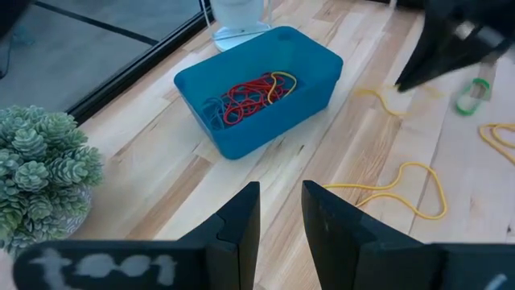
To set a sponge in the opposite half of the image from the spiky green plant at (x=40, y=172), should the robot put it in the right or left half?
right
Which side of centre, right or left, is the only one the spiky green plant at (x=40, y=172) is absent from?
right
